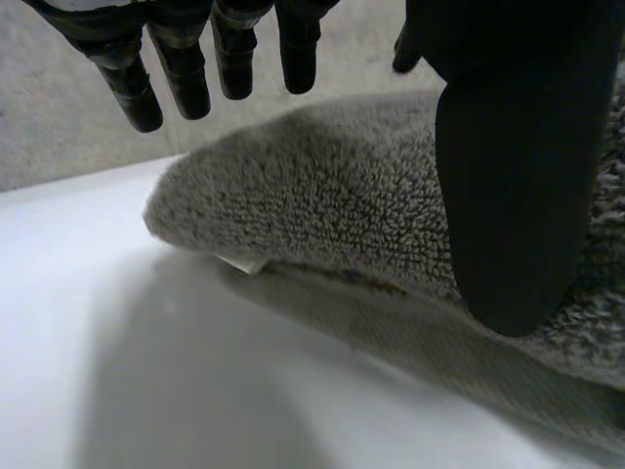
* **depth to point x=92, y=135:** 0.563 meters
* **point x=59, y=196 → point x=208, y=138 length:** 0.245 meters
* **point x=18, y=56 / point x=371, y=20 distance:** 0.586 meters
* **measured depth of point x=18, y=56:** 0.498 meters
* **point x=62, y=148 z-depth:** 0.549 meters
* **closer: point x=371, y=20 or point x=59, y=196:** point x=59, y=196
